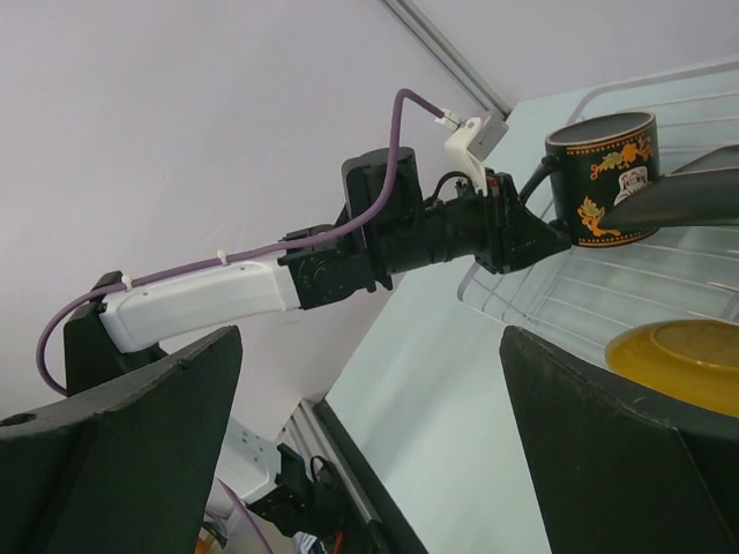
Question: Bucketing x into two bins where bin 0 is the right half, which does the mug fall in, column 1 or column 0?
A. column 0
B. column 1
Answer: A.

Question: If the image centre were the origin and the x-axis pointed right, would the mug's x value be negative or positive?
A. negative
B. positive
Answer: B.

